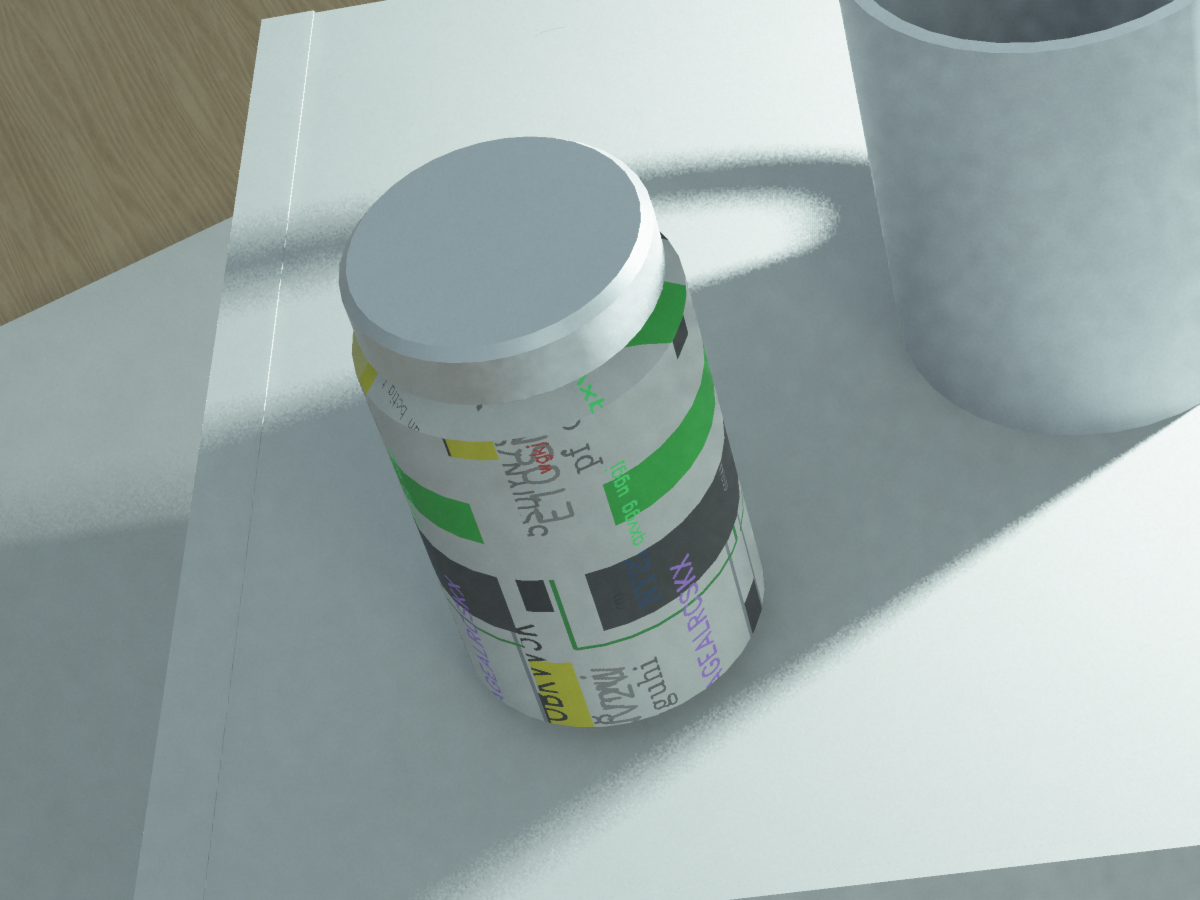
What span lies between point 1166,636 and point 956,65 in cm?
12.4

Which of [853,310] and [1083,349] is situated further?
[853,310]

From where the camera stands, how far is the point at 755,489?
0.593 m

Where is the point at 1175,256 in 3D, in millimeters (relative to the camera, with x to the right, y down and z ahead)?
(118, -40, 549)

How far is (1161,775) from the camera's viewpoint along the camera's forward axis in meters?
0.520

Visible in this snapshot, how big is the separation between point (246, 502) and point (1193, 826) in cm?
23.3

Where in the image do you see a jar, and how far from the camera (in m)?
(555,428), 0.487 m

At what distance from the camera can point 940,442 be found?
1.940 feet

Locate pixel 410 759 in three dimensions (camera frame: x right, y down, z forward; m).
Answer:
(-0.040, 0.065, 0.563)

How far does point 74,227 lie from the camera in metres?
2.620

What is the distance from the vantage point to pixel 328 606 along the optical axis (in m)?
0.597

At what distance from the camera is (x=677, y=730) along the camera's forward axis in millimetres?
553

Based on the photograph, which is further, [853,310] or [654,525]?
[853,310]

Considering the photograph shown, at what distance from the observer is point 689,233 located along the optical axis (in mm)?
655

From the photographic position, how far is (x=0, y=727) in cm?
122.2

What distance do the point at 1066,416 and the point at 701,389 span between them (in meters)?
0.106

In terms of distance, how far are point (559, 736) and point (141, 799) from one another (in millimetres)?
654

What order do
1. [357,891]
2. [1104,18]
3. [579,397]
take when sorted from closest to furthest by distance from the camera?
[579,397] < [357,891] < [1104,18]
